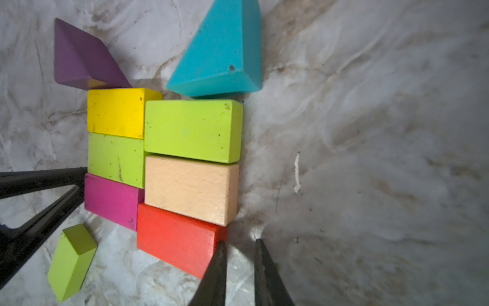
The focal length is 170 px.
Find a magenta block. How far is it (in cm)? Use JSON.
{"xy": [112, 199], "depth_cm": 12.1}
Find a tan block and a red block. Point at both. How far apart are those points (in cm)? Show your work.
Tan block: pixel (189, 187), depth ≈ 9.6 cm
Red block: pixel (180, 239), depth ≈ 9.8 cm
Difference across the image ≈ 2.9 cm
Depth difference = 9.8 - 9.6 = 0.2 cm
Straight-line distance = √(difference across the image² + depth difference²) = √(2.9² + 0.2²) = 2.9 cm
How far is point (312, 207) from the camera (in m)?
0.085
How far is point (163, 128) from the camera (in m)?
0.101
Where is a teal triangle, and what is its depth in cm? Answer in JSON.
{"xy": [219, 66], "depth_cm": 7.0}
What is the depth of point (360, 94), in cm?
7.6
